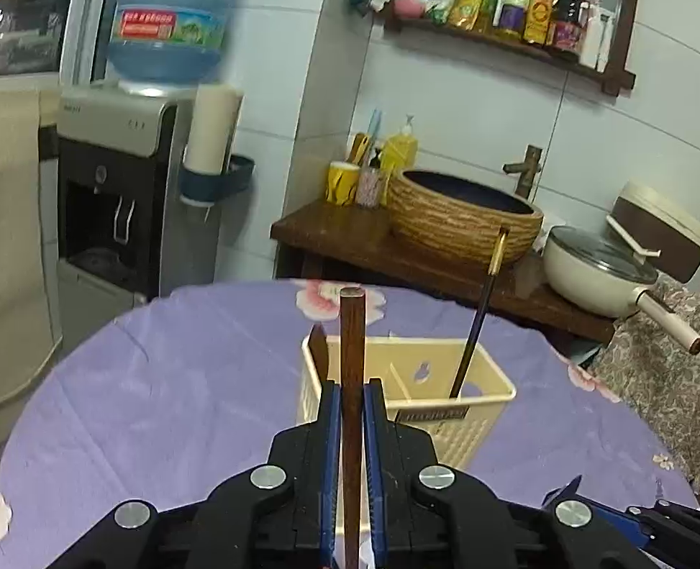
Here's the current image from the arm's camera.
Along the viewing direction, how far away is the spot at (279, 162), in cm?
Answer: ~98.3 centimeters.
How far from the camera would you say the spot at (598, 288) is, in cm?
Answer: ~80.7 centimeters.
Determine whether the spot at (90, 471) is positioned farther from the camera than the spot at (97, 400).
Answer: No.
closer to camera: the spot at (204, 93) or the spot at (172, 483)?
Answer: The spot at (172, 483).
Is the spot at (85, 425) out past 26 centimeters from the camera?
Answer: Yes.
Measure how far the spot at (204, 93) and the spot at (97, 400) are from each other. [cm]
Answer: ~58.9 centimeters.
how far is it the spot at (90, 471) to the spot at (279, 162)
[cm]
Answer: ~80.9 centimeters.
